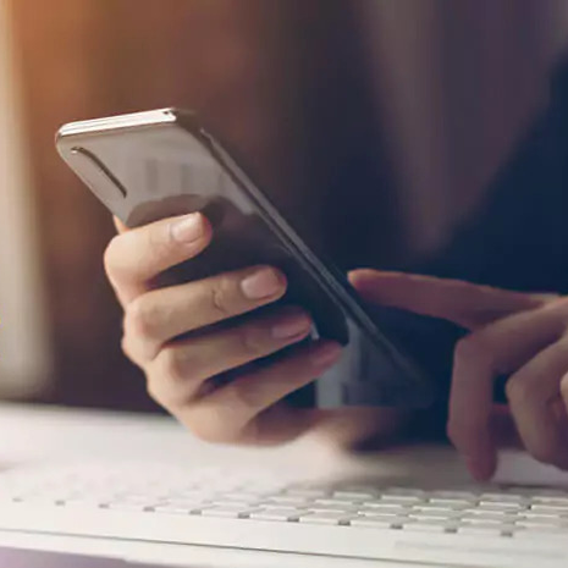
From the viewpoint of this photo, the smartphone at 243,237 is 46.6 cm away.
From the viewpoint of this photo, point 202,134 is 43.0 cm away.
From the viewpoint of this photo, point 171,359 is 52.7 cm away.
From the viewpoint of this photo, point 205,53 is 61.2 cm away.
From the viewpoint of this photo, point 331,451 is 58.4 cm away.
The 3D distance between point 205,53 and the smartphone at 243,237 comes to 17.1 cm.
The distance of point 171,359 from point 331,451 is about 9.0 cm.
